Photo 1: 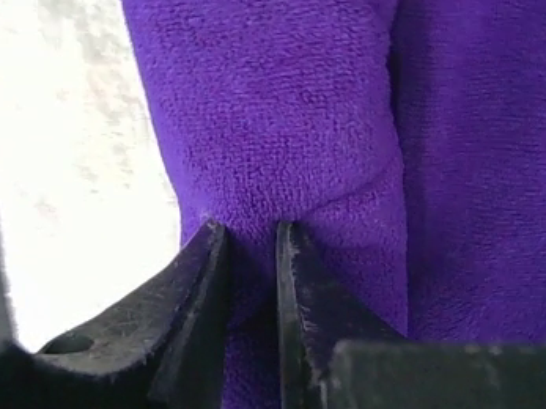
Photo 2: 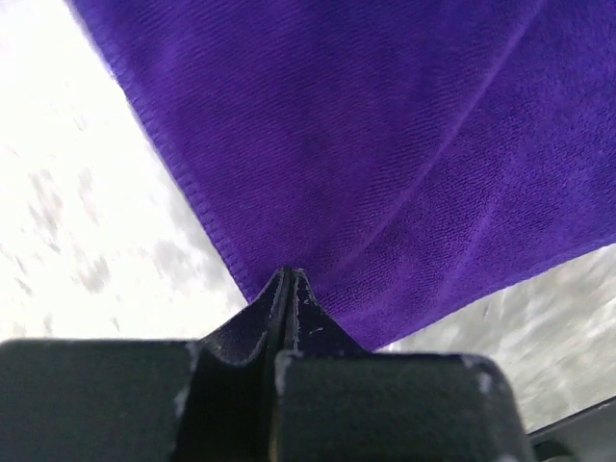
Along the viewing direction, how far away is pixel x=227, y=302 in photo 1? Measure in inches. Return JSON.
{"value_in": 5.0}
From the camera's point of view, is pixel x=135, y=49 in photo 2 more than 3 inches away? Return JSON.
{"value": true}
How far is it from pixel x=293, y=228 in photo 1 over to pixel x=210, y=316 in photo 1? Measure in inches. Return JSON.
{"value_in": 1.4}
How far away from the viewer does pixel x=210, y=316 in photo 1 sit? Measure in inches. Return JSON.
{"value_in": 4.0}
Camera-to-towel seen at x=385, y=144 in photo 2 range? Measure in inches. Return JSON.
{"value_in": 5.0}
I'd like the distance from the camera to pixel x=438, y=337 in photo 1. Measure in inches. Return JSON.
{"value_in": 6.3}
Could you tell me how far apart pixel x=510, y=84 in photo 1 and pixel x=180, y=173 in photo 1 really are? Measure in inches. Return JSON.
{"value_in": 3.0}
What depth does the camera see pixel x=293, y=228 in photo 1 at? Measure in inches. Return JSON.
{"value_in": 5.3}
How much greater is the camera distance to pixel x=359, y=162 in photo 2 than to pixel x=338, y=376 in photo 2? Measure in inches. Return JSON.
{"value_in": 3.9}
